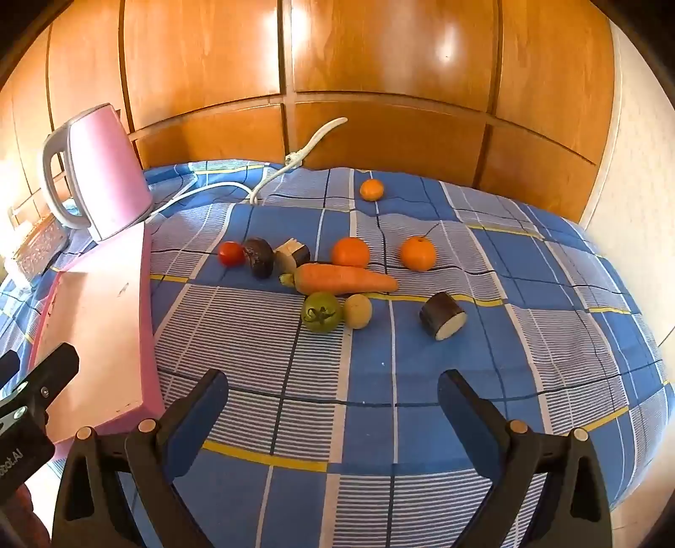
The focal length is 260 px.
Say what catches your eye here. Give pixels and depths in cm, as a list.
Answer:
- red tomato (231, 253): 25.8 cm
- carrot (344, 279): 22.8 cm
- green tomato (322, 312): 19.3 cm
- potato (357, 311): 20.8 cm

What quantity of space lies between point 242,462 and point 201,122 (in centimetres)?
55.2

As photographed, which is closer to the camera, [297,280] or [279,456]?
[279,456]

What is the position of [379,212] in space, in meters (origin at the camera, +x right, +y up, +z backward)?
(0.066, 0.115, -0.348)

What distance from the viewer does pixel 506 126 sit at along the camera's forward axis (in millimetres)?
340

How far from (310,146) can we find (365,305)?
1.120ft

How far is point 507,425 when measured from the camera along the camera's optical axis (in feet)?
0.20

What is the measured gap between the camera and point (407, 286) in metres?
0.25

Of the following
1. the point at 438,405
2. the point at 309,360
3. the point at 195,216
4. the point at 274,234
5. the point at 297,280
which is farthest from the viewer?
the point at 195,216

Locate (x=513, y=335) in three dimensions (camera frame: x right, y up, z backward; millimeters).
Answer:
(174, -39, -203)

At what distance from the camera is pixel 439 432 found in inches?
5.80

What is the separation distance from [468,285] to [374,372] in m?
0.15

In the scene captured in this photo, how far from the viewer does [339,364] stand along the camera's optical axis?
18.9 cm

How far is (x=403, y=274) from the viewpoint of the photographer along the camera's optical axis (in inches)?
10.45

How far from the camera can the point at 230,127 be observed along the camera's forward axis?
396 mm

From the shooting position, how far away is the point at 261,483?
124mm

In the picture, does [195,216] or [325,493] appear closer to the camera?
[325,493]

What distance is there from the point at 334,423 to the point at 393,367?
0.06 m
